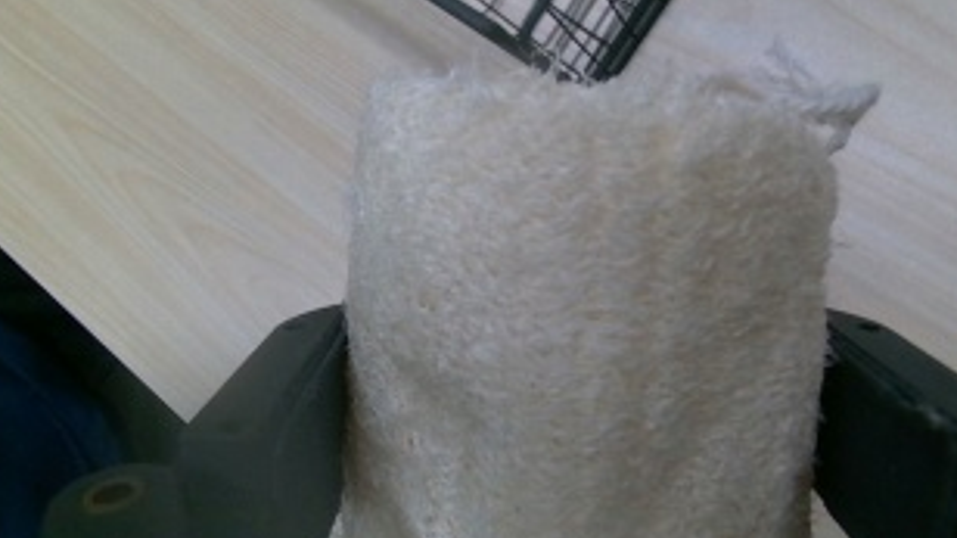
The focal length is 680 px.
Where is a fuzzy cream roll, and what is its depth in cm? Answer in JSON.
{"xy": [591, 222], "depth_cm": 6.6}
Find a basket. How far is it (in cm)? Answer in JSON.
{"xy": [588, 20], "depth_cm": 21.0}
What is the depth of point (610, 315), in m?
0.068
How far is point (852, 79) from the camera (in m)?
0.187
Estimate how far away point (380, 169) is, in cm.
7.4
